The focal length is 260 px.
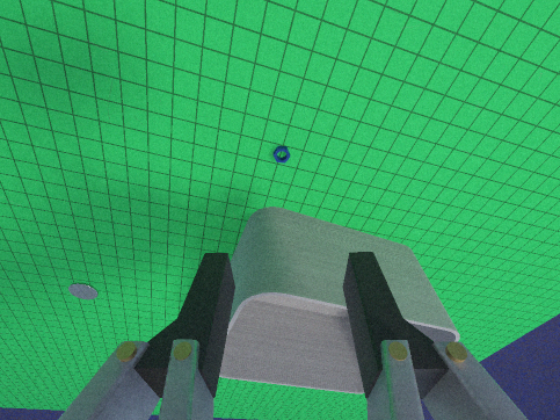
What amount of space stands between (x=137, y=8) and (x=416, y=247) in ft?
0.832

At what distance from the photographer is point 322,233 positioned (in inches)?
7.74

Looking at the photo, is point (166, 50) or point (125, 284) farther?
point (125, 284)

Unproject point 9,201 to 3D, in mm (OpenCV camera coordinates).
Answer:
(-195, -7, 193)

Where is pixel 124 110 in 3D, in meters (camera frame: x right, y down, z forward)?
(-0.091, -0.058, 0.154)

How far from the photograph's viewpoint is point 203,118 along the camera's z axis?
6.23 inches

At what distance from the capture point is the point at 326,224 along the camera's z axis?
0.208 metres

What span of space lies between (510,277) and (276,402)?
1.368 feet

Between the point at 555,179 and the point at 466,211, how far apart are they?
0.061 meters

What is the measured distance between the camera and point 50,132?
16.2cm

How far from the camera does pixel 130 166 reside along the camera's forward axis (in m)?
0.177

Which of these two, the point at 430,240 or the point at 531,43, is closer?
the point at 531,43

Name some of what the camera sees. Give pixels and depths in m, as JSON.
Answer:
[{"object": "coin", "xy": [84, 290], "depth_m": 0.257}, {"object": "bin", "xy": [314, 275], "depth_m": 0.161}, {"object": "nut", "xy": [282, 158], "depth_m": 0.174}]

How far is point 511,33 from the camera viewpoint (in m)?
0.133

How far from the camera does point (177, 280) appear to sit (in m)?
0.254

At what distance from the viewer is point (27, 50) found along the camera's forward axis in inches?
5.30

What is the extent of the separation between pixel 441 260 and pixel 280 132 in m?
0.195

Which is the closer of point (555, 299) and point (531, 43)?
point (531, 43)
